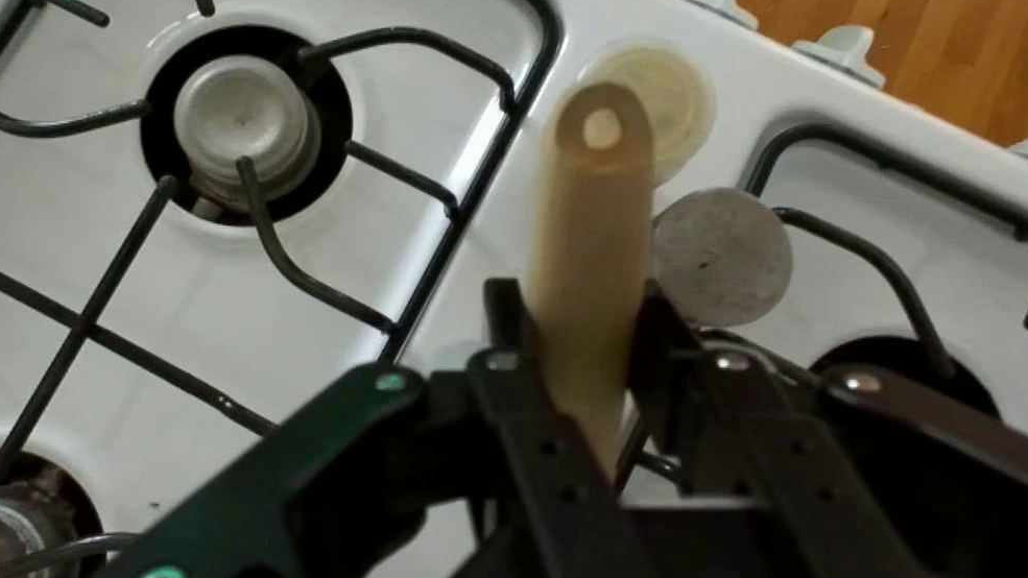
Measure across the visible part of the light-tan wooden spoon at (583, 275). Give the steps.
Actual span ~ 2.3 cm
Opposite edges: (531, 268), (643, 285)
Apparent span = sqrt((643 - 531)**2 + (285 - 268)**2) = 113 px
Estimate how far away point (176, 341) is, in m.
0.344
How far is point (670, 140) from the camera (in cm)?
23.1
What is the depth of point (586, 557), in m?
0.076
